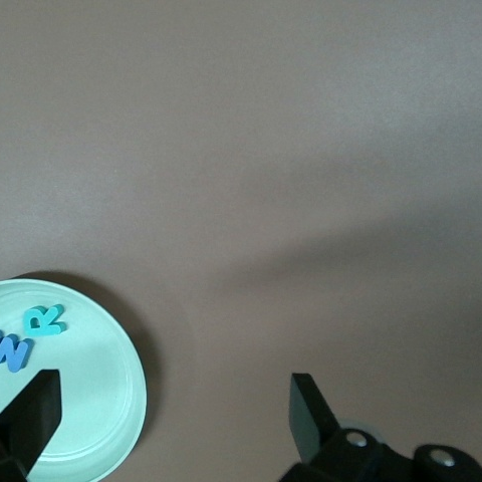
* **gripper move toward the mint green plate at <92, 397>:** left 0.089 m, then down 0.094 m, then forward 0.184 m
